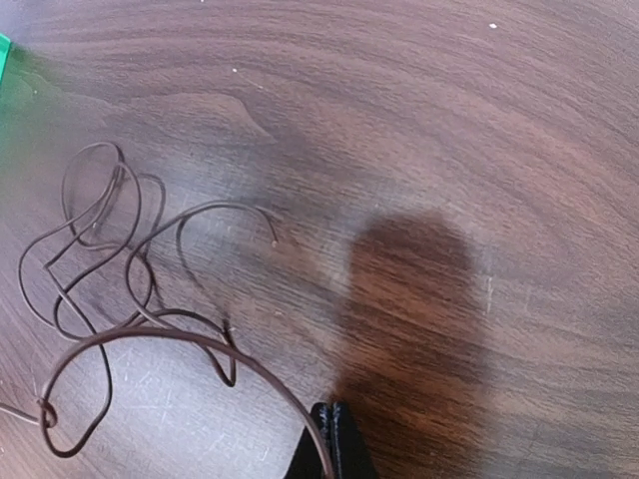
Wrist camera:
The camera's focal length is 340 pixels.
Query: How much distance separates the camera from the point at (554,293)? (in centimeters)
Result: The point at (554,293) sits about 8.5cm away.
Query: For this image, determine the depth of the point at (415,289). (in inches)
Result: Estimated at 3.7in.
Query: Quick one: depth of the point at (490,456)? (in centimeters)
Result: The depth is 8.1cm.
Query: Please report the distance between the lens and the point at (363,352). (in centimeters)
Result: Somewhere near 9.6cm.
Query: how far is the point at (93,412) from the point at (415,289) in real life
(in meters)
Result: Somewhere around 0.149m.
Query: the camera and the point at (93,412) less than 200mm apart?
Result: Yes.
